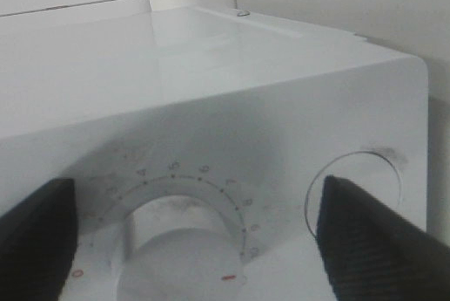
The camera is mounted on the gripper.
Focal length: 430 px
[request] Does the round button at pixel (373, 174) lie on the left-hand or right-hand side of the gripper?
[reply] Right
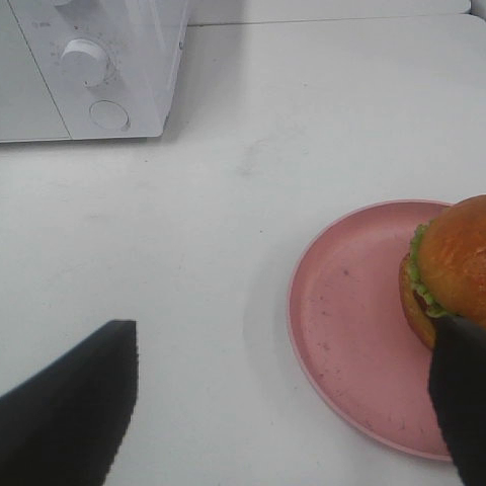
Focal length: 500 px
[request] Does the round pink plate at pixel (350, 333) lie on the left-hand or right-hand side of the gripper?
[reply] Right
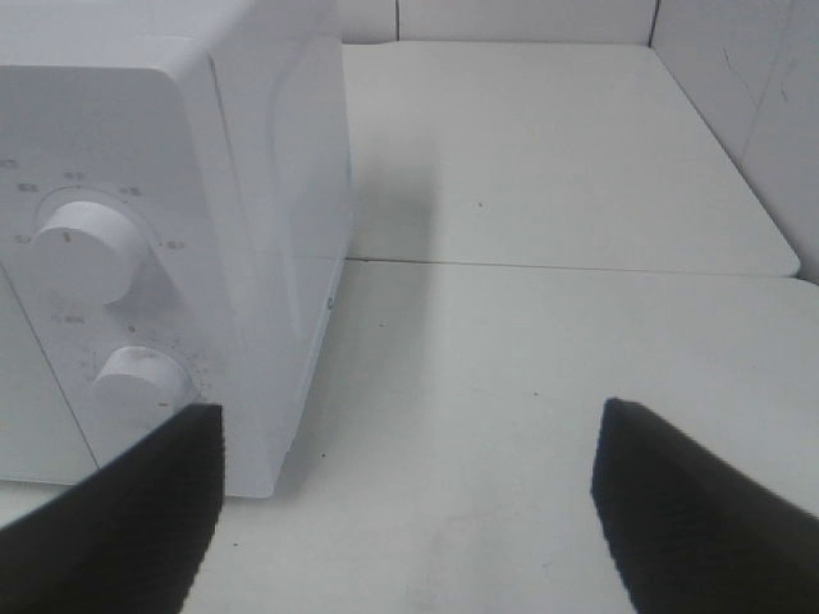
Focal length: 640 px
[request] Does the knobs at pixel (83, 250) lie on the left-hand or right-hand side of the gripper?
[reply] Left
